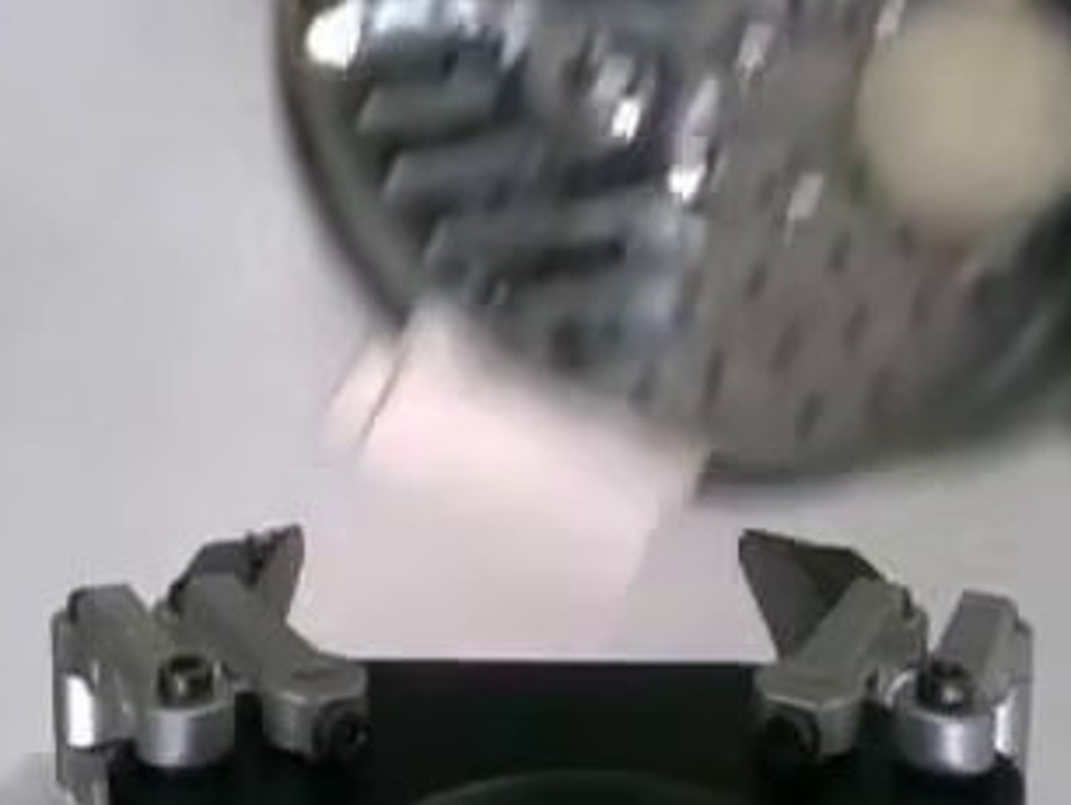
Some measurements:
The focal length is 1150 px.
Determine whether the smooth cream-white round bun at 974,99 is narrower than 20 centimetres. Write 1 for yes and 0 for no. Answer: 1
